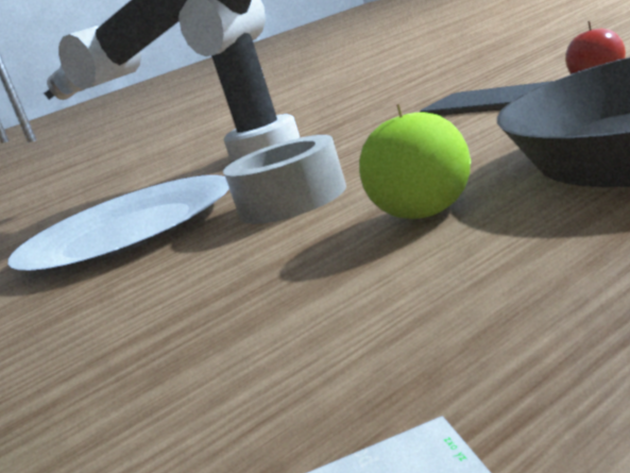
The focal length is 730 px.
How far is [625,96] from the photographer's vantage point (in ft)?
2.12

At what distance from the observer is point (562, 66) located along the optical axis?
93.0 cm

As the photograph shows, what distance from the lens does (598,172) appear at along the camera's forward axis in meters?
0.50

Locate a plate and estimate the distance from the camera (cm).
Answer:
[119,223], 82.4 cm

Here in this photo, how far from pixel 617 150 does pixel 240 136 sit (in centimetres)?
56.3

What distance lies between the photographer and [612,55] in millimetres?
759

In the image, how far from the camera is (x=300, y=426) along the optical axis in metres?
0.34

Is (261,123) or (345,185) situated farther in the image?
(261,123)

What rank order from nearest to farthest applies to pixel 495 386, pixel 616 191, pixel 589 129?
1. pixel 495 386
2. pixel 616 191
3. pixel 589 129

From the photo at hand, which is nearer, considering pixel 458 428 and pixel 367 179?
pixel 458 428

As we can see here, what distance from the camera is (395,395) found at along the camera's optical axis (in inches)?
13.41

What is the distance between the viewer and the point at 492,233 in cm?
48.8

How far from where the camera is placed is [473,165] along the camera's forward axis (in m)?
0.65

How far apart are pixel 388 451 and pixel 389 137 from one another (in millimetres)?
285

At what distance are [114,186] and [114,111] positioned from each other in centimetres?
141.0

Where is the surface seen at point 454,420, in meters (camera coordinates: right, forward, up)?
(0.059, 0.310, -0.078)

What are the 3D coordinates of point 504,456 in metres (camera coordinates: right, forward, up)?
(0.072, 0.280, -0.084)

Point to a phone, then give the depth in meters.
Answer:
[479,100], 0.847 meters

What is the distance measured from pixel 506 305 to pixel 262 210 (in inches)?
12.48
